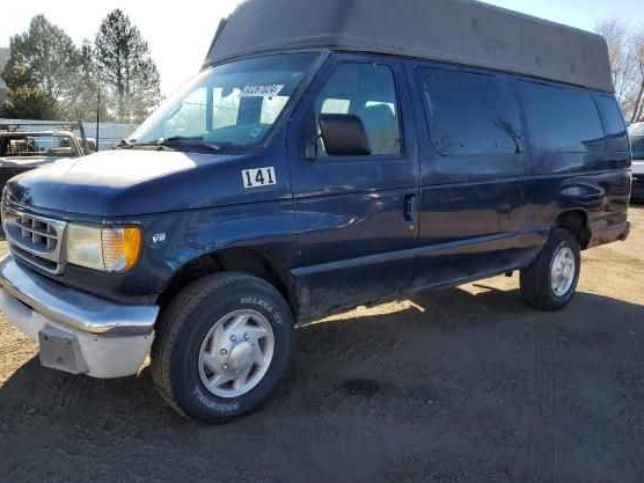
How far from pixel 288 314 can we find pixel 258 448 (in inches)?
30.2

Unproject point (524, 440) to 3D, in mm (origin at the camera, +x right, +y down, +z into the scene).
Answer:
(1166, 1149, 3119)

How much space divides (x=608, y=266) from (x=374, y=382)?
18.4 feet

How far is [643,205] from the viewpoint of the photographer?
1617 cm

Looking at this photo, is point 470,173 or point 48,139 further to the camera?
point 48,139

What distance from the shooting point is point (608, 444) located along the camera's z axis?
3.14 metres

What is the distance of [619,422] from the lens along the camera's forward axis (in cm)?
339

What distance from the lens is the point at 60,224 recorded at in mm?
2770

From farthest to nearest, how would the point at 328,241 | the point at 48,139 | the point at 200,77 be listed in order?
the point at 48,139
the point at 200,77
the point at 328,241

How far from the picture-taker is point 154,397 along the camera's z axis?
3.33 meters

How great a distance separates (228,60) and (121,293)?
2.07 m

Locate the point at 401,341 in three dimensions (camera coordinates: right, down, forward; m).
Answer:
(0.66, 0.83, 4.48)

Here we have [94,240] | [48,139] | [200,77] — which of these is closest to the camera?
[94,240]

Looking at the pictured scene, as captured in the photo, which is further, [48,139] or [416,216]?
[48,139]

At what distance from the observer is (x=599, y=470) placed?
2883 millimetres

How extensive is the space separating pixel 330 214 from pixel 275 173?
0.48 metres

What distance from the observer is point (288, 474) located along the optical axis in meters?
2.70

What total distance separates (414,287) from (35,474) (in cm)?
264

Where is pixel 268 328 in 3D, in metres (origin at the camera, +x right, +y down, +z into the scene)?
(-0.32, 0.51, 3.15)

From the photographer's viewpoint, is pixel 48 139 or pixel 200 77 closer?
pixel 200 77

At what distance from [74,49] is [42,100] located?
42.4 feet

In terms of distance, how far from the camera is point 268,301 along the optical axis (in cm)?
308

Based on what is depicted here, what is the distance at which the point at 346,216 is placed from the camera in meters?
3.36
